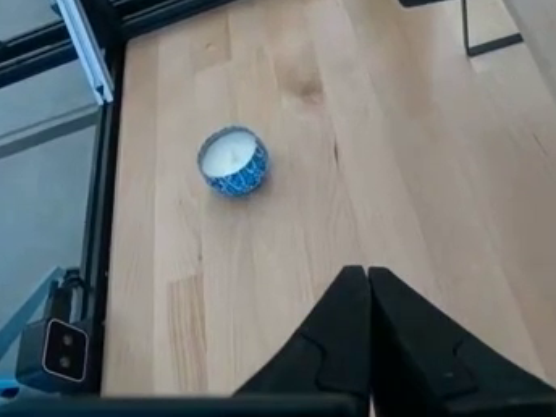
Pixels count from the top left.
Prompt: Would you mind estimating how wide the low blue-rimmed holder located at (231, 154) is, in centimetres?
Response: 6.0

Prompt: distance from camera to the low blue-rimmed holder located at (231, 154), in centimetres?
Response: 47.5

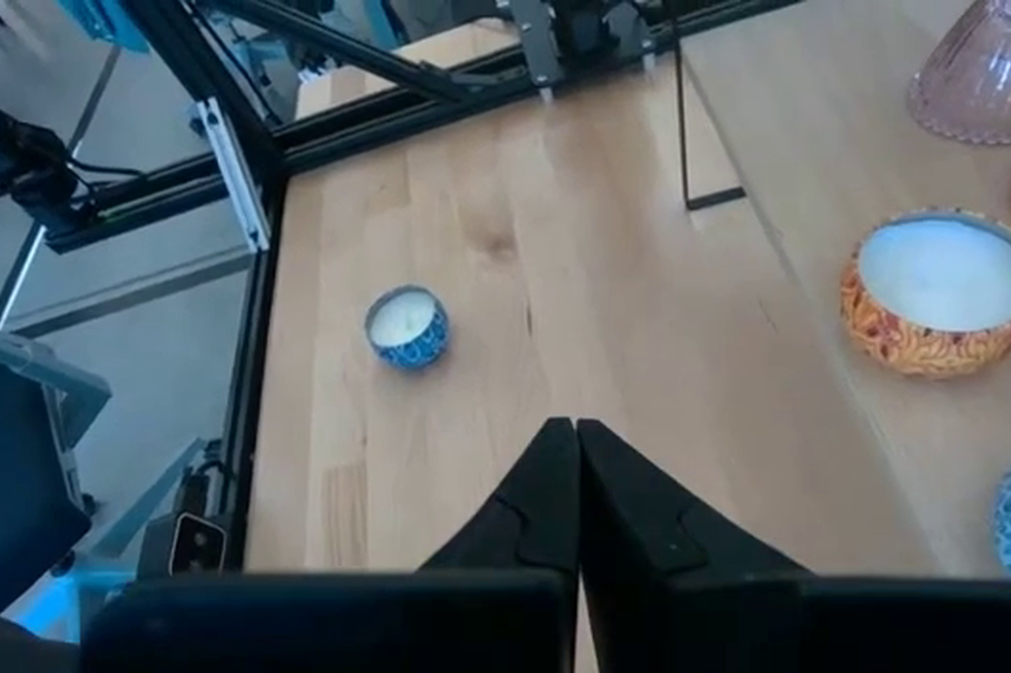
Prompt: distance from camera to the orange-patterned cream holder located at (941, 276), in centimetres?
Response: 22.1

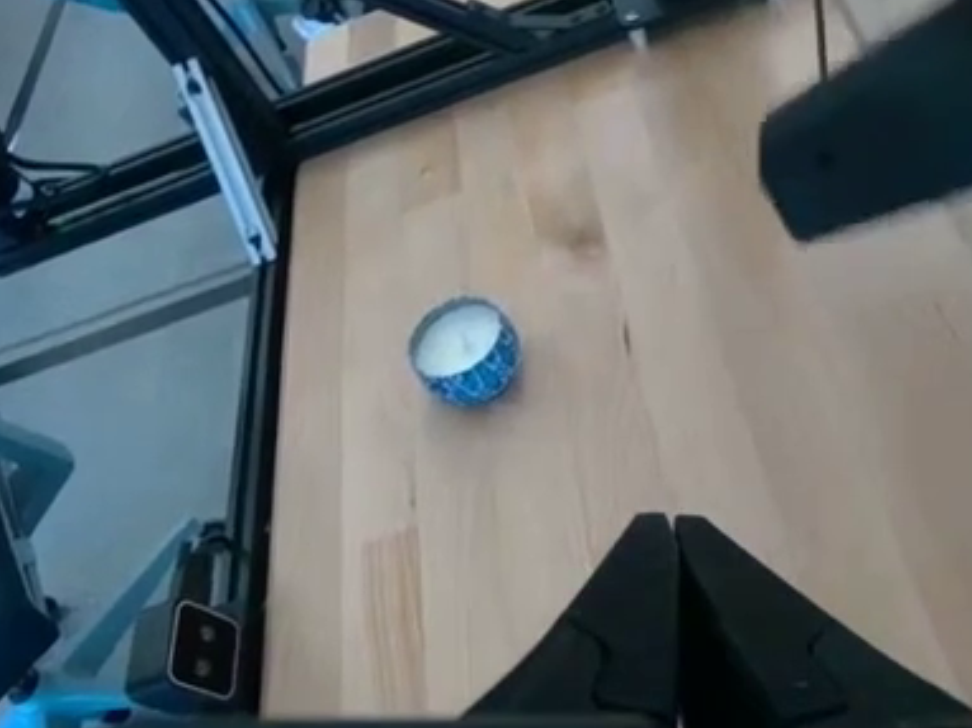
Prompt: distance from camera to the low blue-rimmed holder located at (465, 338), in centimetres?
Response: 47.4

